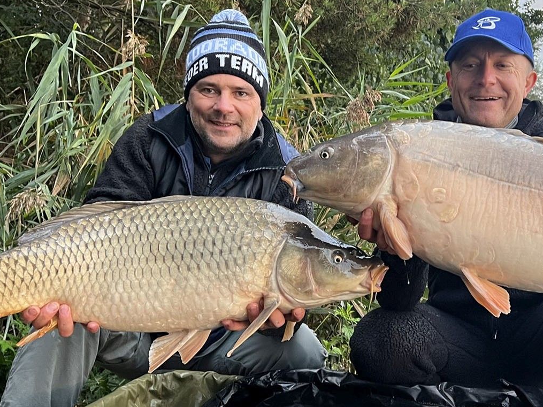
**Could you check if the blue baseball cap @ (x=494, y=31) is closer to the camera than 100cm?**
nope

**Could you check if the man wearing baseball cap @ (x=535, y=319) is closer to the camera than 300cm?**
yep

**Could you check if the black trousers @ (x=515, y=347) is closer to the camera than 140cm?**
nope

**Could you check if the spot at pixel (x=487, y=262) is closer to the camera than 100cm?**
nope

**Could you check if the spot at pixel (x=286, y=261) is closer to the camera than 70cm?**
nope

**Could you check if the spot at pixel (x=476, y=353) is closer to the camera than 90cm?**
nope

